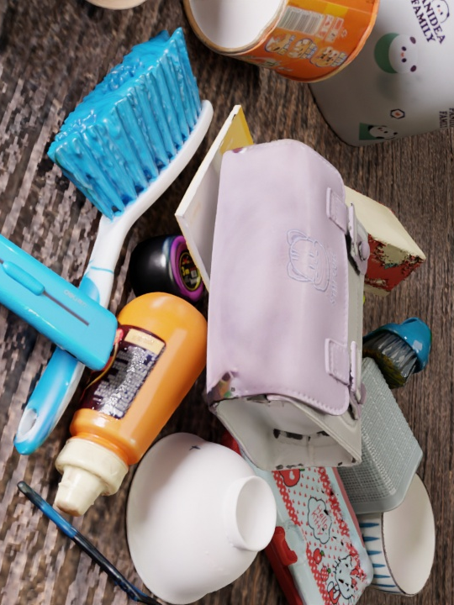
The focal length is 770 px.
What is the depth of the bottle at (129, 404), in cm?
48.4
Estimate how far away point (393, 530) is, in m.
0.702
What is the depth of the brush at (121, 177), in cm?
50.3
